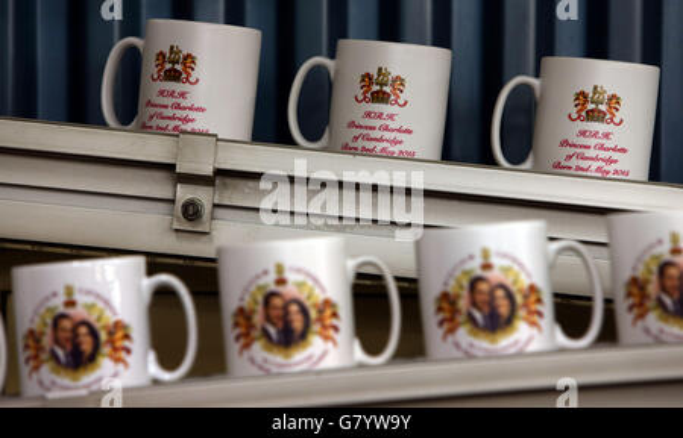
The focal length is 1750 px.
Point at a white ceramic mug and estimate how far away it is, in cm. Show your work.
Position in the image: (91, 325)
Opposite edges: (17, 326), (196, 323)
Apparent size = sqrt((196 - 17)^2 + (326 - 323)^2) = 179 px
Physical size: about 11.2 cm
Depth = focal length * physical size / apparent size = 1750 * 11.2 / 179 = 109.5 cm
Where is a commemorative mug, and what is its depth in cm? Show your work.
Position in the image: (495, 291)
Opposite edges: (419, 285), (601, 299)
Apparent size = sqrt((601 - 419)^2 + (299 - 285)^2) = 183 px
Physical size: about 11.4 cm
Depth = focal length * physical size / apparent size = 1750 * 11.4 / 183 = 109.0 cm
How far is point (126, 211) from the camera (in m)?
1.28
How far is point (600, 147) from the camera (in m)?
1.40
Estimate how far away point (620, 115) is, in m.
1.41
